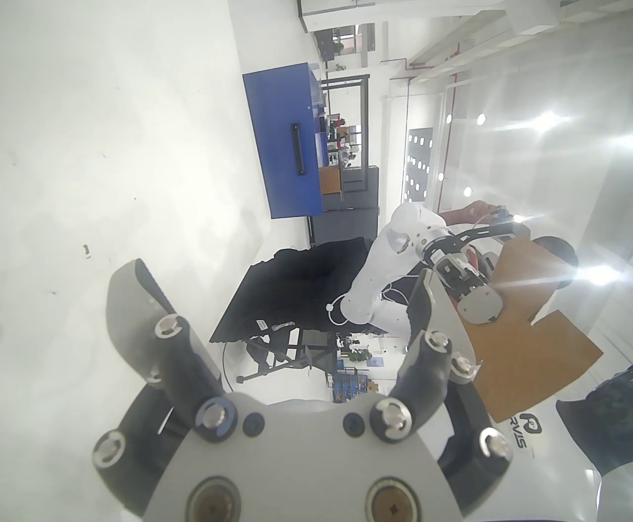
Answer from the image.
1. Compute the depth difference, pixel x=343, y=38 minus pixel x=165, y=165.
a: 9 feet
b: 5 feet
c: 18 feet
c
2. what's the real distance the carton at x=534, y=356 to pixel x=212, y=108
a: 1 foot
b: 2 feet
b
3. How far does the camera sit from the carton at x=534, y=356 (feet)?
1 foot
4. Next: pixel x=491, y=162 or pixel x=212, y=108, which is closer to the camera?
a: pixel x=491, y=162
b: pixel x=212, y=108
b
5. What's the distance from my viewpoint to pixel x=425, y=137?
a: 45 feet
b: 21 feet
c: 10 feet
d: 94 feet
b
